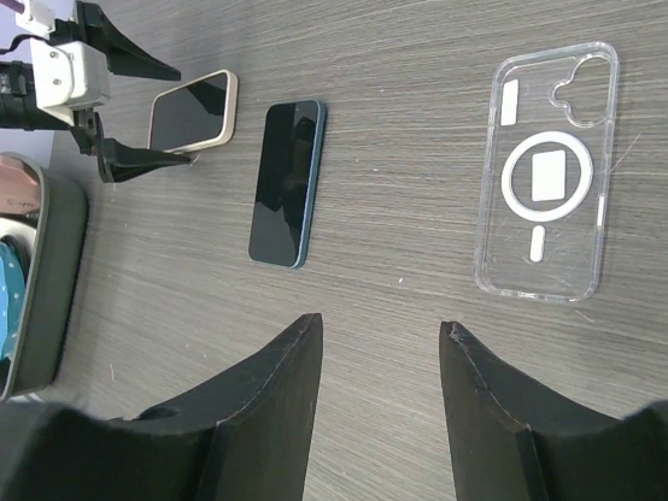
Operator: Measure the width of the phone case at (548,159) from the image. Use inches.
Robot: That'd be about 3.0 inches.
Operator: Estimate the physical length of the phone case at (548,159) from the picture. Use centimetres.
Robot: I'd guess 15.5 centimetres.
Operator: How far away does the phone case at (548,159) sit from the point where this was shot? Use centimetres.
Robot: Maybe 29.0 centimetres.
